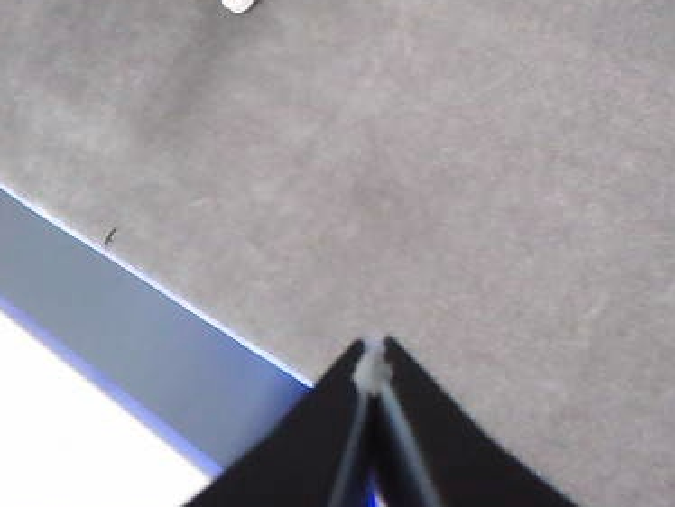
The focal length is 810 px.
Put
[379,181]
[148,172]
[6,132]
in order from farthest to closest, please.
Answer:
[6,132] → [148,172] → [379,181]

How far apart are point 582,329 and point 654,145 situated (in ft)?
0.25

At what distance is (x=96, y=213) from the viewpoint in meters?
0.40

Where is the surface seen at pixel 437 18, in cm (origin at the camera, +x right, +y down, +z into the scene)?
(4.4, -10.4, 35.3)

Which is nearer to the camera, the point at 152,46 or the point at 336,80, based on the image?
the point at 336,80

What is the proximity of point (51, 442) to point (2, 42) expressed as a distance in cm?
22.6

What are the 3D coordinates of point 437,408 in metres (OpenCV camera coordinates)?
(0.013, 0.020, 0.106)

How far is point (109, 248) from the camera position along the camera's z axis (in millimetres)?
391

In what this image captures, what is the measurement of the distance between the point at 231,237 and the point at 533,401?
0.492 feet

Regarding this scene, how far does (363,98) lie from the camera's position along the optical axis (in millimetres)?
357

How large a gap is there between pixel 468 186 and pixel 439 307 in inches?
2.00

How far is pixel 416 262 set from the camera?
1.077 ft

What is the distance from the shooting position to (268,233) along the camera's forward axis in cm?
35.9

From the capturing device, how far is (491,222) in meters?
0.32

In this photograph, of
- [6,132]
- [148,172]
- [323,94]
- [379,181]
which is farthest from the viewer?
[6,132]

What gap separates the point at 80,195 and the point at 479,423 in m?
0.23

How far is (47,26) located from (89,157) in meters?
0.09

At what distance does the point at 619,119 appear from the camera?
1.014 feet

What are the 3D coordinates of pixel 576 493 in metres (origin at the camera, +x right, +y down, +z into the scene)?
(0.083, 0.083, 0.284)

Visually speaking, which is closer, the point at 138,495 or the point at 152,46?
the point at 138,495

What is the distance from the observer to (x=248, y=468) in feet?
0.30

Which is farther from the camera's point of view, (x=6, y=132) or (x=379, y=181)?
(x=6, y=132)

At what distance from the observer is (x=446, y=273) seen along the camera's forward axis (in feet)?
1.06
